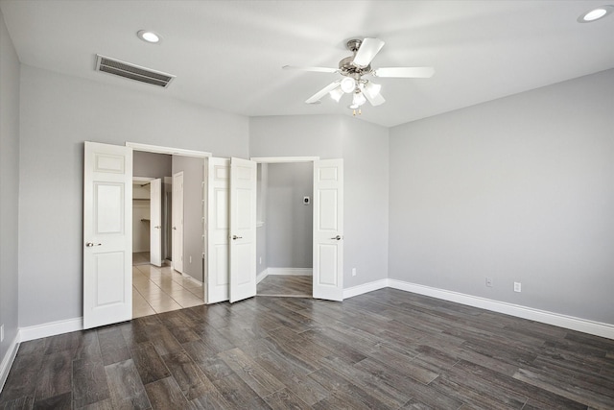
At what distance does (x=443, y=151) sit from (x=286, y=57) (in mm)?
2992

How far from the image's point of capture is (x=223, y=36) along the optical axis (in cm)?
257

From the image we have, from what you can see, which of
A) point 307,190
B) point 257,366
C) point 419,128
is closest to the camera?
point 257,366

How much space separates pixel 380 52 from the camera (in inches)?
111

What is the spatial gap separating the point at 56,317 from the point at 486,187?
5.59m

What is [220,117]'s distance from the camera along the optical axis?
4.45 meters

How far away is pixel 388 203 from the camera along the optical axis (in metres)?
5.38

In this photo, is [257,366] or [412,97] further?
[412,97]

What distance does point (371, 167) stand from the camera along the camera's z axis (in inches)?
200

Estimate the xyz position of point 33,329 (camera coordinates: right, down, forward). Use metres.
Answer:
(-2.87, 1.31, 3.05)

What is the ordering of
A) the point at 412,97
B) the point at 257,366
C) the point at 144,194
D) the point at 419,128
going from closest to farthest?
the point at 257,366 → the point at 412,97 → the point at 419,128 → the point at 144,194

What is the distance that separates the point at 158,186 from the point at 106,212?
3.64 meters

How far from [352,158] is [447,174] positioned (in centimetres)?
151

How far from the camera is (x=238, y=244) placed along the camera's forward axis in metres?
4.40

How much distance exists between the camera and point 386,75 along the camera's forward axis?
2516mm

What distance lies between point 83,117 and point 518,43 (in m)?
4.63

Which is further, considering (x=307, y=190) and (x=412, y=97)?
(x=307, y=190)

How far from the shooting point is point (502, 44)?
2719 millimetres

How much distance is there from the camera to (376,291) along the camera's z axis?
16.4 feet

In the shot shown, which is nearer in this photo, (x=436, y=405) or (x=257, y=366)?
(x=436, y=405)

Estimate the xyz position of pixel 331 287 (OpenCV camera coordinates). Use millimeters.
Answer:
(376, 1267, 4469)

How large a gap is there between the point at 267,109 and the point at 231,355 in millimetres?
3318

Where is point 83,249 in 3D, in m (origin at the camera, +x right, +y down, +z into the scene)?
(-2.53, 0.50, 3.30)
